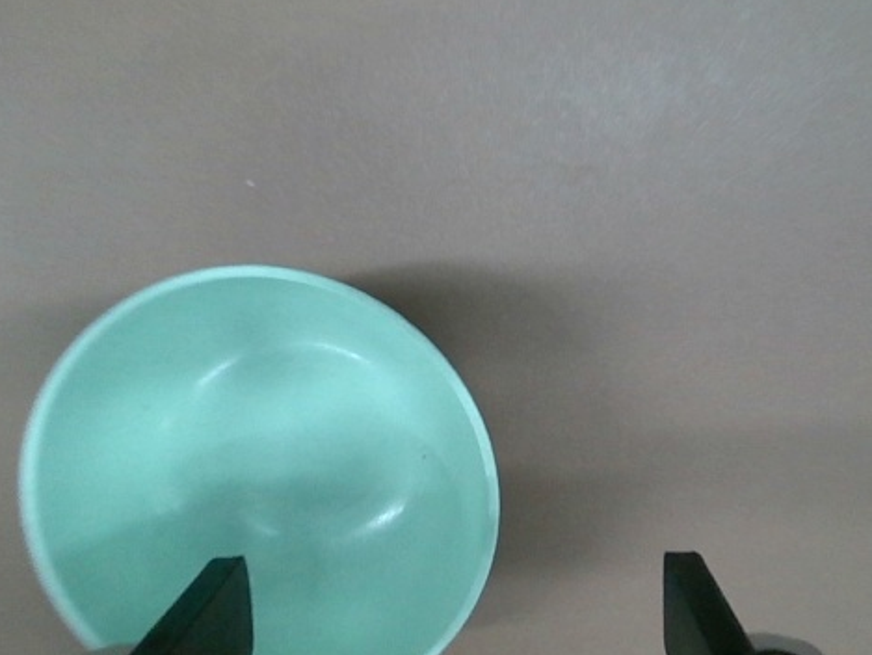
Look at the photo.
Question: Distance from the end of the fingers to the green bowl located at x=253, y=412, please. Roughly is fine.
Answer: Distance is 0.11 meters.

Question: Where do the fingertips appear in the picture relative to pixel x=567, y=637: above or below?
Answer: In the picture, the fingertips are above pixel x=567, y=637.

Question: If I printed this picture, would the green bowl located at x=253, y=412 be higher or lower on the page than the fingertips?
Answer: In the picture, the green bowl located at x=253, y=412 appears higher than the fingertips.

